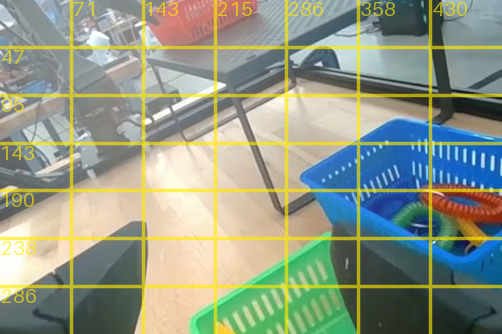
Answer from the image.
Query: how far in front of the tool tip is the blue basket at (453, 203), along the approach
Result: 158 millimeters
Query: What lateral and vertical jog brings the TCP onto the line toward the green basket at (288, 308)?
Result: Right 42 millimeters and down 117 millimeters
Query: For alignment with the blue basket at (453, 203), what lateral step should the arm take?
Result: Right 164 millimeters
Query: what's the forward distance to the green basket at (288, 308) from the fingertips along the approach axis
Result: 113 millimeters
